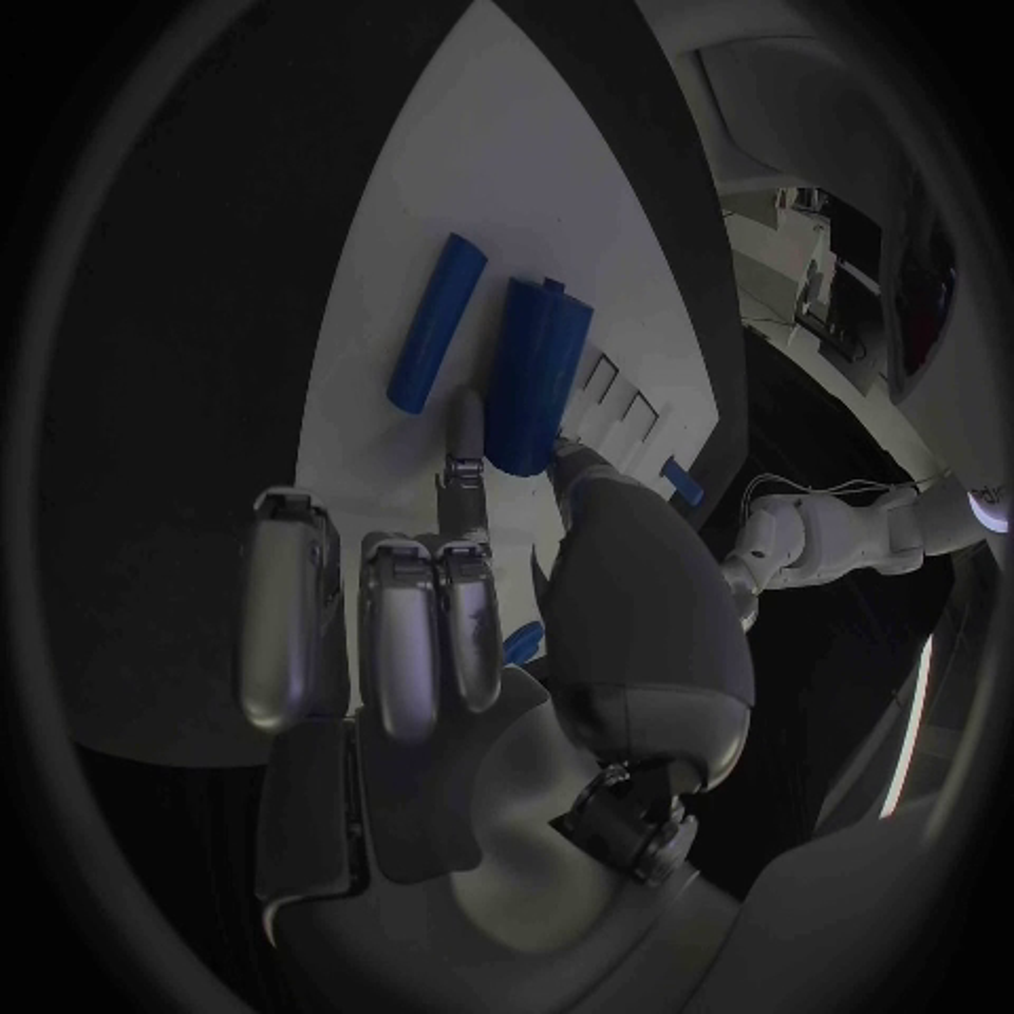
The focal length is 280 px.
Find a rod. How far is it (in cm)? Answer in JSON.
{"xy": [434, 320], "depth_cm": 8.2}
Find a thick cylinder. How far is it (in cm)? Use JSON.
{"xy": [533, 379], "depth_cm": 10.0}
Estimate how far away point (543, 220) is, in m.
0.09
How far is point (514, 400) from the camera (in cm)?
10.5
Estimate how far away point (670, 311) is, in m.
0.15
